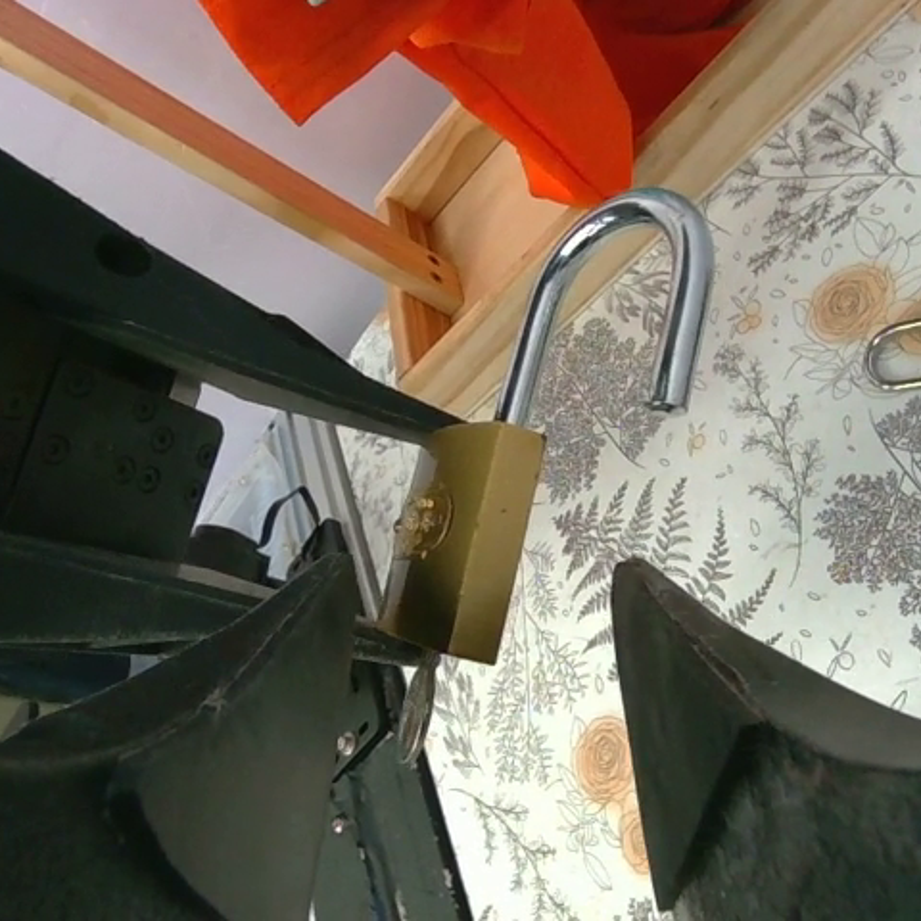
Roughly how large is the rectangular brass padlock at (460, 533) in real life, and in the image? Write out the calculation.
Real size: about 3.9 cm
Edge pixels: (433, 646), (487, 423)
Apparent size = sqrt((487 - 433)^2 + (646 - 423)^2) = 229 px
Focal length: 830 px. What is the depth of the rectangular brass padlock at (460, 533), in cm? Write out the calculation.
Distance = focal length * real size / apparent size = 830 * 3.9 / 229 = 14.1 cm
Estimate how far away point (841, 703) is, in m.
0.081
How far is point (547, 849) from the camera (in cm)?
39.8
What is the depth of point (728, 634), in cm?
10.3
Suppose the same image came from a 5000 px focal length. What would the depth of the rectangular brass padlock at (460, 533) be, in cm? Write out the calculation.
Distance = focal length * real size / apparent size = 5000 * 3.9 / 229 = 85.2 cm
